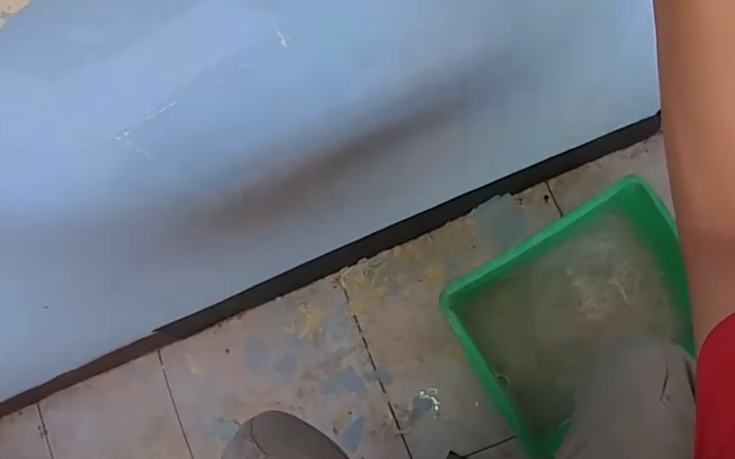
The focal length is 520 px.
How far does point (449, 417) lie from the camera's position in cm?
81.0

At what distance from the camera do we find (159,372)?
3.075 feet

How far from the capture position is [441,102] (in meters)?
0.501

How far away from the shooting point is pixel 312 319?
0.904 m

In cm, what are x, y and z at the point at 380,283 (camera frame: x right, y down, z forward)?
(2.3, 9.5, 90.1)

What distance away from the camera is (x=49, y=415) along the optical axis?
98.5 cm

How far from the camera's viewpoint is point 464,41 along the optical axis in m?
0.411

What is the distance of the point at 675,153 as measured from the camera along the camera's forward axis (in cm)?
23.6

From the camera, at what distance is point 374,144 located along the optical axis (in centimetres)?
53.4

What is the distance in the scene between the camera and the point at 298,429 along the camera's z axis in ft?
1.988
